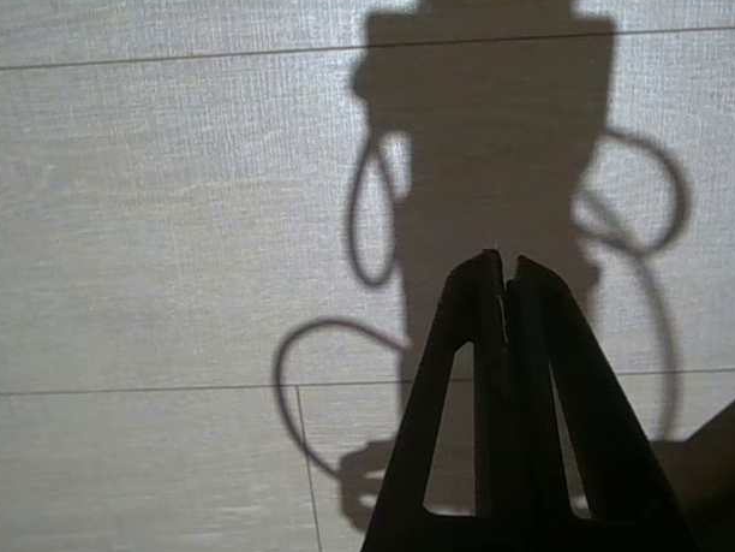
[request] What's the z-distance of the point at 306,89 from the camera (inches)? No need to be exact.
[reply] 17 inches
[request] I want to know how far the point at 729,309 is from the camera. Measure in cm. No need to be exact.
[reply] 44 centimetres
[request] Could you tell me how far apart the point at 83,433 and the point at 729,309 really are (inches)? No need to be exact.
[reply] 16 inches
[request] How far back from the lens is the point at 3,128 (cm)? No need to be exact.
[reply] 46 centimetres
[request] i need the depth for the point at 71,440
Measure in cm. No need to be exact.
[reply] 53 centimetres
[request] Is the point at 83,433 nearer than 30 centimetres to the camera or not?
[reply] No
